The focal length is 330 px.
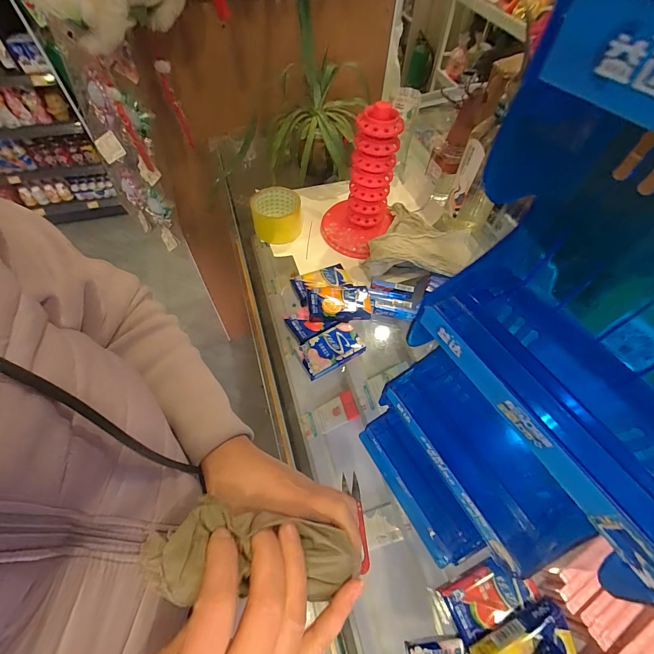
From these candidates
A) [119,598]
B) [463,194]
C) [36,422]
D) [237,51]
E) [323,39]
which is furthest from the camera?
[323,39]

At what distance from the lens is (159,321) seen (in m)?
0.347

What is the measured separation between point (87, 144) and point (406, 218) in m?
1.766

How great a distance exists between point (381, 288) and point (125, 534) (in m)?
0.437

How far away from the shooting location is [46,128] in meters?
1.490

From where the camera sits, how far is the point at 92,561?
183 millimetres

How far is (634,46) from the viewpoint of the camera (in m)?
0.073

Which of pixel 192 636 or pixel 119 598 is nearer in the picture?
pixel 192 636

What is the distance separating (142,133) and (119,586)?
763 millimetres

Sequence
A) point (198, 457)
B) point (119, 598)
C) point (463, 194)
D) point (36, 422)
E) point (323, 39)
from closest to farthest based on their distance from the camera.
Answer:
point (36, 422)
point (119, 598)
point (198, 457)
point (463, 194)
point (323, 39)

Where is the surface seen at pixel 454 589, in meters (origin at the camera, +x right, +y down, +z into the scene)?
(0.125, 0.258, 0.319)

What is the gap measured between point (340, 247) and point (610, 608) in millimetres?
553

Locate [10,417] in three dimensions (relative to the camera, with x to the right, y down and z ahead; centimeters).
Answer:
(-13.5, 3.9, 13.9)

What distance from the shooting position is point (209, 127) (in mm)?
842

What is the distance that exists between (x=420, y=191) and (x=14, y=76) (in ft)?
5.794

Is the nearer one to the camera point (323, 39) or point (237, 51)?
point (237, 51)

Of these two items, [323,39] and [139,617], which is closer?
[139,617]

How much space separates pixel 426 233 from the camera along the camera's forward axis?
0.599 m

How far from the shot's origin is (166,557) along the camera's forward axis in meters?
0.184

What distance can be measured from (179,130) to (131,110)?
12.8 centimetres

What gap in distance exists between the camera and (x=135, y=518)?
210mm

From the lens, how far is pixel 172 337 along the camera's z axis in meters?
0.347

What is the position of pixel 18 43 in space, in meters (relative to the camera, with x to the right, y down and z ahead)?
(-1.185, -1.089, 1.250)
